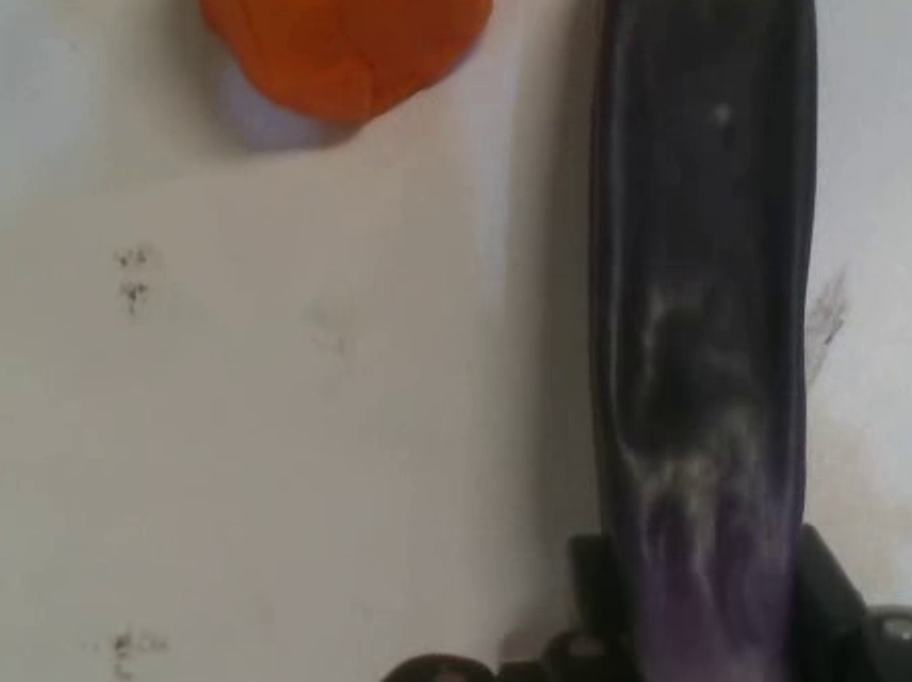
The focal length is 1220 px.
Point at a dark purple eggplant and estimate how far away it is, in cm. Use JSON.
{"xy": [703, 116], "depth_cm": 18.9}
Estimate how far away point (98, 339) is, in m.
0.249
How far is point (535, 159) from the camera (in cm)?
25.3
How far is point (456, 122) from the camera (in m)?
0.255
